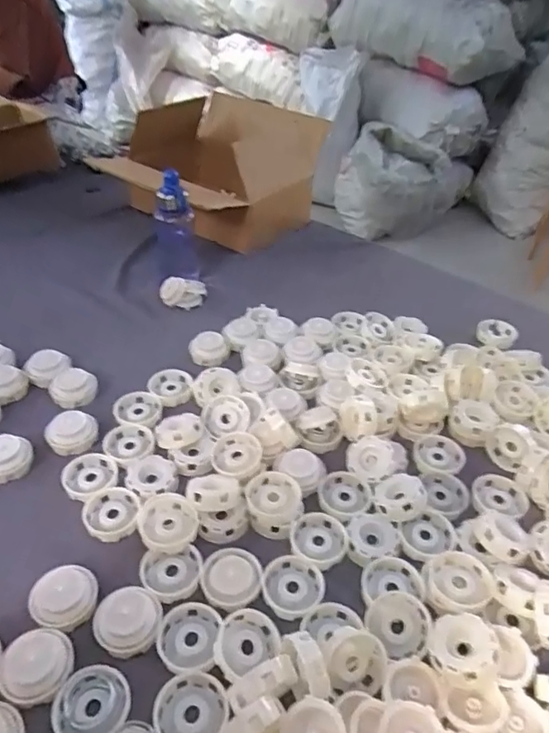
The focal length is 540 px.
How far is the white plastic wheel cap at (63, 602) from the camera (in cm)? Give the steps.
Edges: (27, 598), (97, 598)
Physical span ≈ 6.7 cm
Span in the image = 97 - 27 = 70 px
Depth = focal length · physical span / span in the image = 540 · 6.7 / 70 = 51.7 cm
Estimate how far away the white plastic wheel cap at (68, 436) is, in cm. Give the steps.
Edges: (43, 433), (98, 433)
Physical span ≈ 7.0 cm
Span in the image = 98 - 43 = 55 px
Depth = focal length · physical span / span in the image = 540 · 7.0 / 55 = 68.7 cm
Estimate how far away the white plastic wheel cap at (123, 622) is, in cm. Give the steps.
Edges: (127, 586), (127, 659)
Physical span ≈ 6.8 cm
Span in the image = 659 - 586 = 73 px
Depth = focal length · physical span / span in the image = 540 · 6.8 / 73 = 50.3 cm
